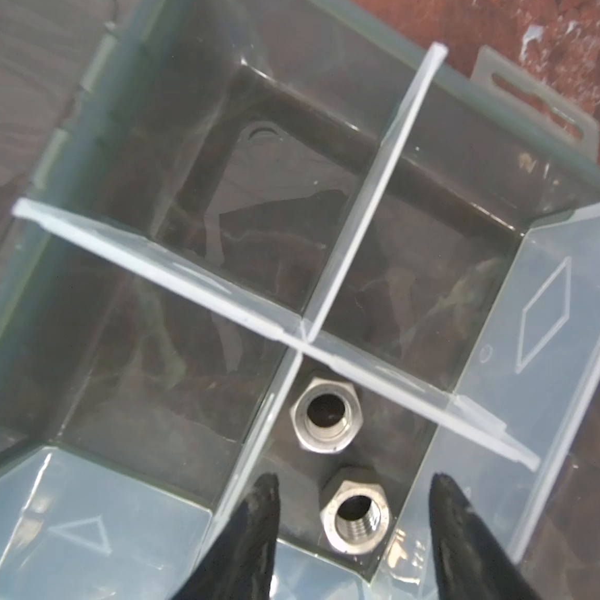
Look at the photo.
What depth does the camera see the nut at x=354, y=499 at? about 13 centimetres
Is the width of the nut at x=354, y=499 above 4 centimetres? nope
